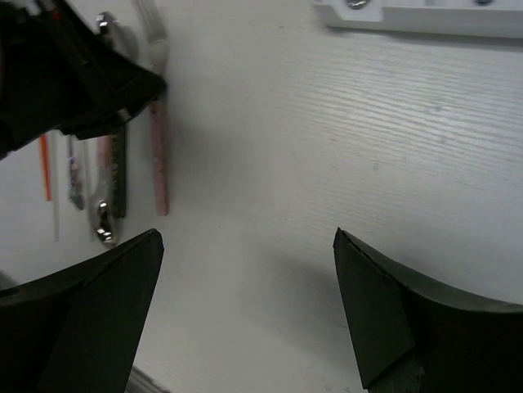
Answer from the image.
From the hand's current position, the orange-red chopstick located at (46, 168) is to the left.
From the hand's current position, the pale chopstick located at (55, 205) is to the left.
